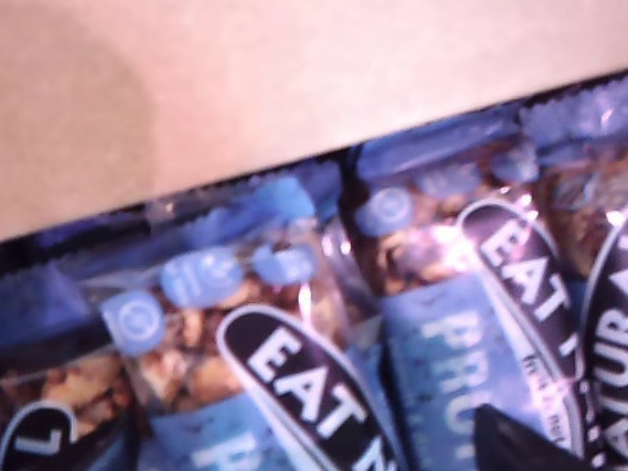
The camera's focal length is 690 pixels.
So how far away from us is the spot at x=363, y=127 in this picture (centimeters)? 9.8 centimeters
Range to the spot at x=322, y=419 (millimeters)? 115 millimeters
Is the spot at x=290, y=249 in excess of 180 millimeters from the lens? no
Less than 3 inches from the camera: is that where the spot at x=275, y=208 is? no
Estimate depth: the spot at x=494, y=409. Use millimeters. 127 millimeters
